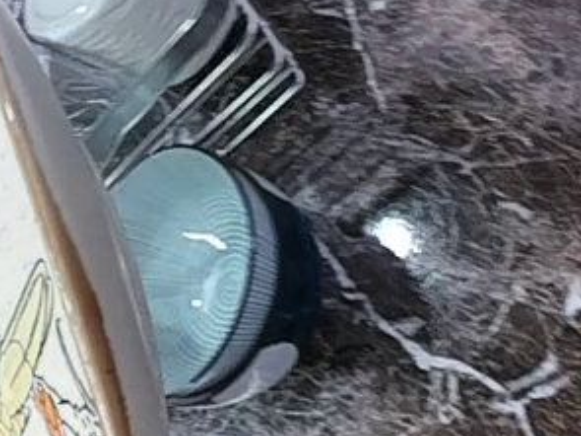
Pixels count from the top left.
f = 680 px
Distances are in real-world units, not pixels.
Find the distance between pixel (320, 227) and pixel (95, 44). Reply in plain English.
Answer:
The actual distance between pixel (320, 227) and pixel (95, 44) is close to 145 mm.
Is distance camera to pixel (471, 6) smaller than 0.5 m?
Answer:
Yes
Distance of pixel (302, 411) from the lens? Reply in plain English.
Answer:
The estimated depth of pixel (302, 411) from the camera is 313 mm.
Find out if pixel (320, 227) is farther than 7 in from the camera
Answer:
Yes
